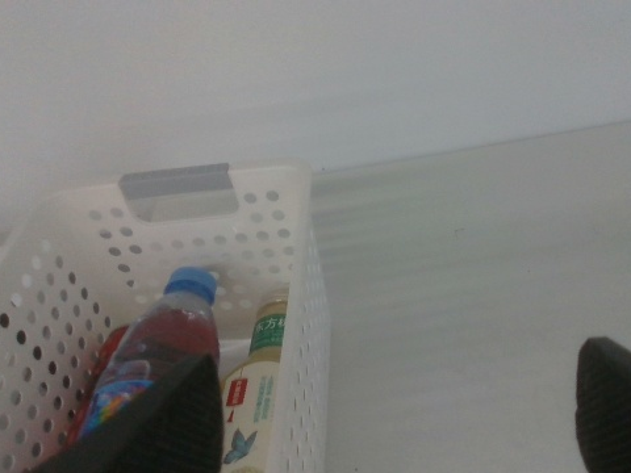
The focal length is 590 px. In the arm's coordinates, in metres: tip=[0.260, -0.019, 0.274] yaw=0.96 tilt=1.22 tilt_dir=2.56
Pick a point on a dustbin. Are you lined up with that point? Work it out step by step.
Dustbin: at (299, 281)
Where the gripper would land, going straight down: below the image
Offset right in the image ≈ -0.060 m
Offset up in the image ≈ 0.156 m
Image right, in the arm's axes = (cos(yaw), sin(yaw)) = (cos(0.96), sin(0.96)) = (0.574, 0.819)
Image up, in the arm's axes = (-sin(yaw), cos(yaw)) = (-0.819, 0.574)
Move = offset right × image right + offset up × image up = -0.060 × (0.574, 0.819) + 0.156 × (-0.819, 0.574) = (-0.162, 0.040) m
Target = tip + move = (0.260, -0.019) + (-0.162, 0.040) = (0.098, 0.021) m
Length of the move = √((-0.162)² + 0.040²) = 0.167 m
Lined up (within 0.02 m)? 0.167 ≥ 0.02, so no
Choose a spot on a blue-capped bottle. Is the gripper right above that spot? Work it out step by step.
Blue-capped bottle: at (175, 334)
Where the gripper would land, going straight down: below the image
Offset right in the image ≈ -0.142 m
Offset up in the image ≈ 0.162 m
Image right, in the arm's axes = (cos(yaw), sin(yaw)) = (cos(0.96), sin(0.96)) = (0.574, 0.819)
Image up, in the arm's axes = (-sin(yaw), cos(yaw)) = (-0.819, 0.574)
Move = offset right × image right + offset up × image up = -0.142 × (0.574, 0.819) + 0.162 × (-0.819, 0.574) = (-0.214, -0.023) m
Target = tip + move = (0.260, -0.019) + (-0.214, -0.023) = (0.046, -0.042) m
Length of the move = √((-0.214)² + (-0.023)²) = 0.215 m
Lined up (within 0.02 m)? 0.215 ≥ 0.02, so no
